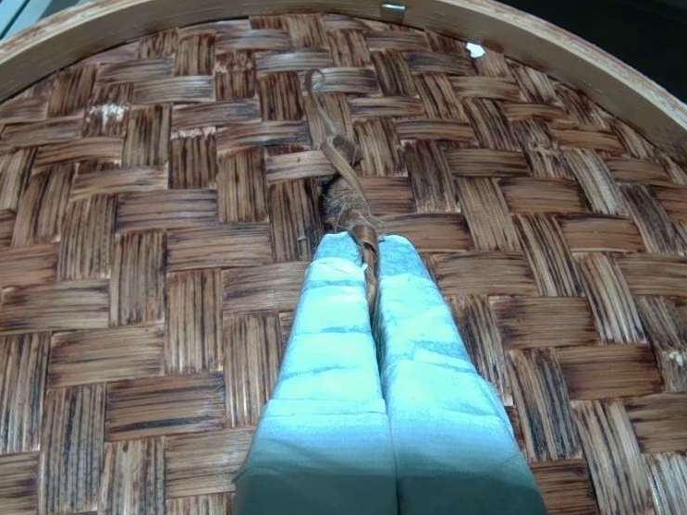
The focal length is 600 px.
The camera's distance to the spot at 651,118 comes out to 183 mm.
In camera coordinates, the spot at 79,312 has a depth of 139 mm.
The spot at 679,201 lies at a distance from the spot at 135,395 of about 154 mm.
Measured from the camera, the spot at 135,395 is 130 mm away.
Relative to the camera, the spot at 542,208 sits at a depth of 167 mm.
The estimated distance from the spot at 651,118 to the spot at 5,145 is 188 mm.
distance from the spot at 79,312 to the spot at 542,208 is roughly 123 mm
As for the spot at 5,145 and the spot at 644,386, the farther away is the spot at 5,145.
